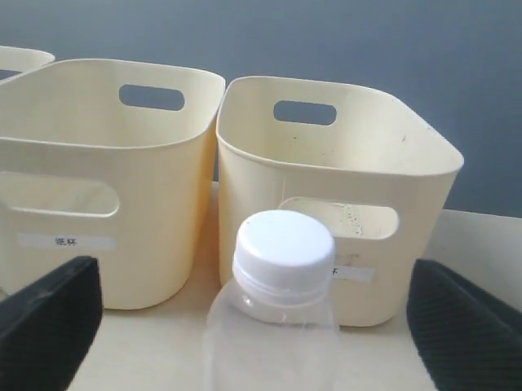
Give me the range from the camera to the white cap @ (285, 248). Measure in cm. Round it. 15
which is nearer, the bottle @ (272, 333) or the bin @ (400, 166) bottle
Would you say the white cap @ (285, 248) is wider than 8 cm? No.
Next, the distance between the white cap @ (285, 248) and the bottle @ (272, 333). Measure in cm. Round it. 3
